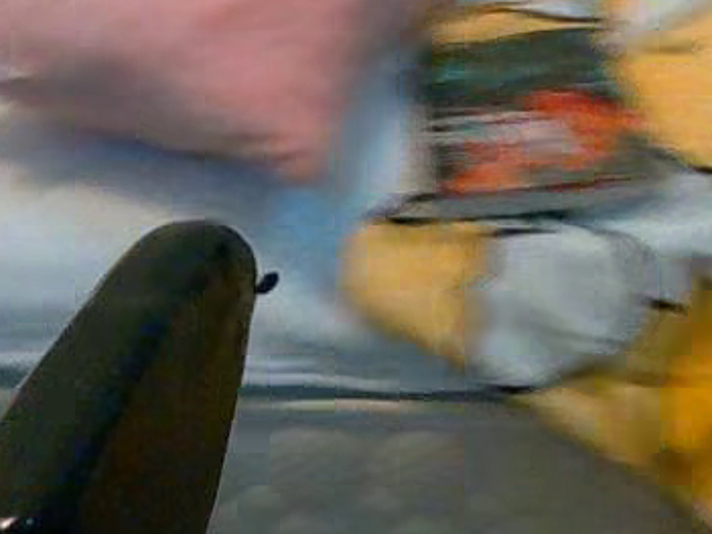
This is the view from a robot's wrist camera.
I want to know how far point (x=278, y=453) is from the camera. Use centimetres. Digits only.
45.7
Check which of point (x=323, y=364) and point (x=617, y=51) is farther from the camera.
point (x=617, y=51)
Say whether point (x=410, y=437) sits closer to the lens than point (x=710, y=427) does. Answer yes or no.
No.
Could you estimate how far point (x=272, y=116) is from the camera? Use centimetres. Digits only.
40.5
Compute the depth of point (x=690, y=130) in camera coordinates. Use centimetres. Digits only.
42.6
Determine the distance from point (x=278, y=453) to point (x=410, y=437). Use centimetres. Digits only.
7.1
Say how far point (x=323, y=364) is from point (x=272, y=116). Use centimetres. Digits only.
12.7
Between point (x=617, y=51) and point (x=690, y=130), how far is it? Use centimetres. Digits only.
11.2
